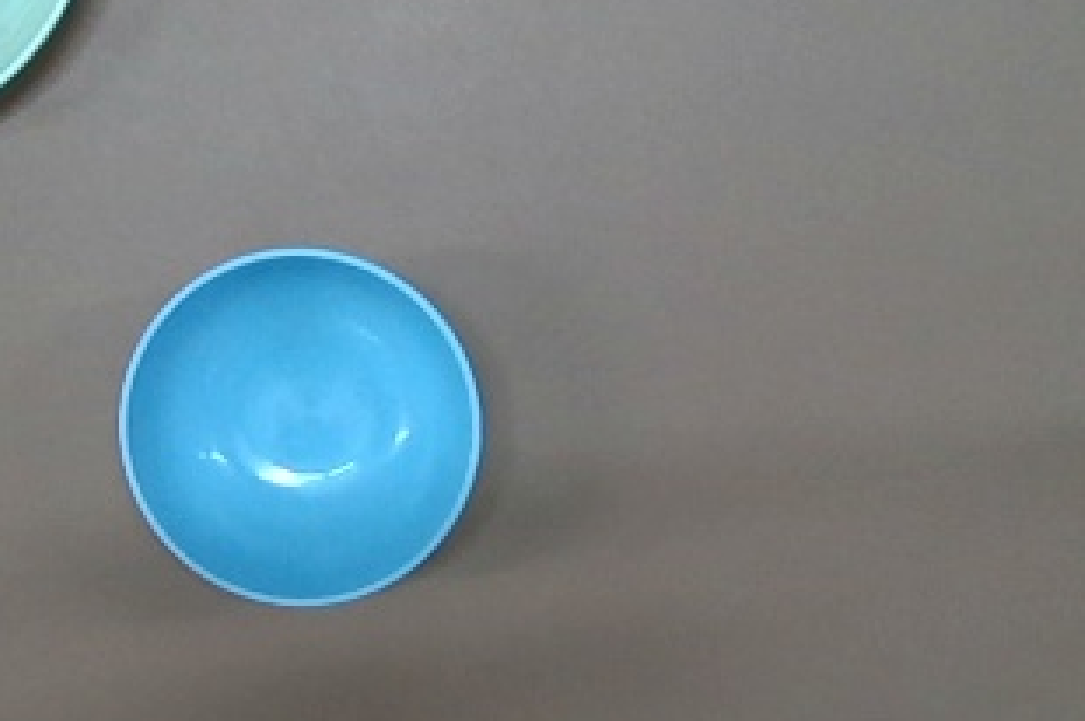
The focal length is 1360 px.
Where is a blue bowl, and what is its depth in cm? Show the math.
Pixel: (302, 425)
Edge pixels: (120, 427), (481, 427)
Apparent span = 481 - 120 = 361 px
Real span ≈ 13.8 cm
Depth = focal length * real span / apparent span = 1360 * 13.8 / 361 = 52.0 cm
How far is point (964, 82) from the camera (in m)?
0.540
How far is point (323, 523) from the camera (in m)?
0.550
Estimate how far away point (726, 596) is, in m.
0.573
